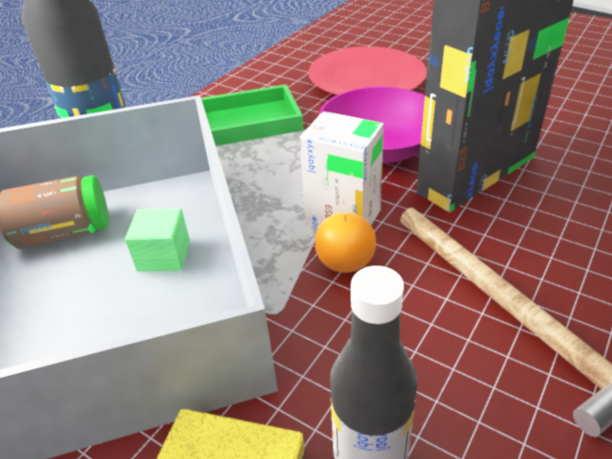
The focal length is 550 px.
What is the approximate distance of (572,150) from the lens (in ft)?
2.670

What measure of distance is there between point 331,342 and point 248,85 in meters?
0.618

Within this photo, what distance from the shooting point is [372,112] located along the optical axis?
0.887 metres

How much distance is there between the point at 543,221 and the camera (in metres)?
0.696

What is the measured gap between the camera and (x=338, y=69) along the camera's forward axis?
105.6 cm

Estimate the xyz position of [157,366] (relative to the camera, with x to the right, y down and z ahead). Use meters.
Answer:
(-0.123, 0.114, 0.461)

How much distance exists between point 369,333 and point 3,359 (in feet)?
1.433

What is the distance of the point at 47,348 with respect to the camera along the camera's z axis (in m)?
0.585

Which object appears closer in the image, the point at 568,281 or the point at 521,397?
the point at 521,397

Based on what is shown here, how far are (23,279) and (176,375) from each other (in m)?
0.303

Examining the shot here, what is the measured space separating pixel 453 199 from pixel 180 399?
41.8cm

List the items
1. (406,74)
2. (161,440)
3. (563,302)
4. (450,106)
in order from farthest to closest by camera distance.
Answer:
1. (406,74)
2. (450,106)
3. (563,302)
4. (161,440)

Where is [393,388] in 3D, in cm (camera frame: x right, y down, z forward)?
(5.6, 10.2, 34.9)

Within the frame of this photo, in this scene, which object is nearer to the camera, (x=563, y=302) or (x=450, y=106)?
(x=563, y=302)

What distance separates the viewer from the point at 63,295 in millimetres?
643

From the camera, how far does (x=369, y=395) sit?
1.146 ft

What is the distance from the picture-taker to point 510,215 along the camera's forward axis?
0.708 meters
